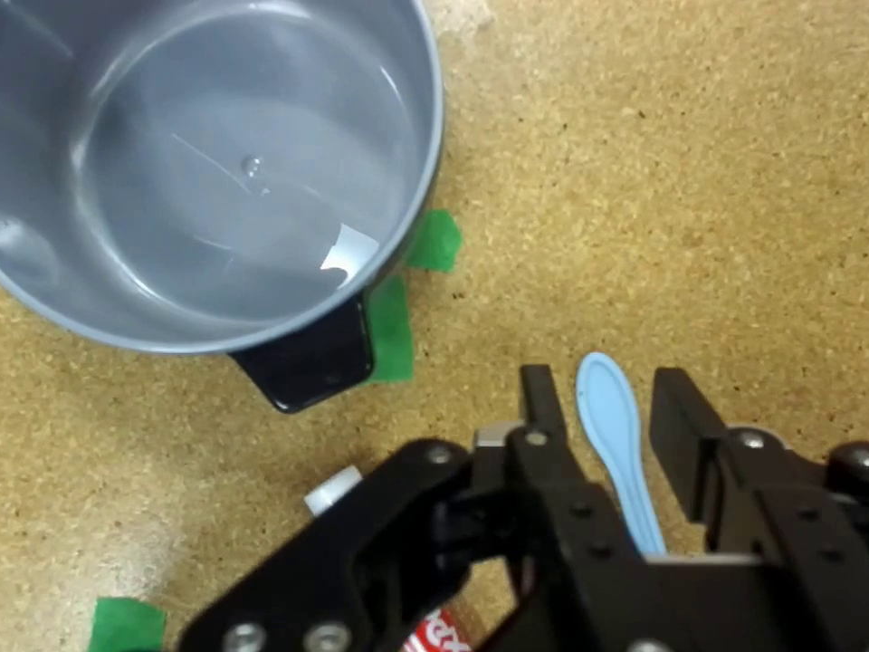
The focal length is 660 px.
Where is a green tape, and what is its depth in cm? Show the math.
Pixel: (438, 241)
Edge pixels: (427, 269), (447, 211)
Apparent size = sqrt((447 - 427)^2 + (269 - 211)^2) = 61 px
True size: about 2.1 cm
Depth = focal length * true size / apparent size = 660 * 2.1 / 61 = 22.7 cm
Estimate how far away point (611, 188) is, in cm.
23.6
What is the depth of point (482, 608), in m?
0.23
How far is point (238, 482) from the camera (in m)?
0.22
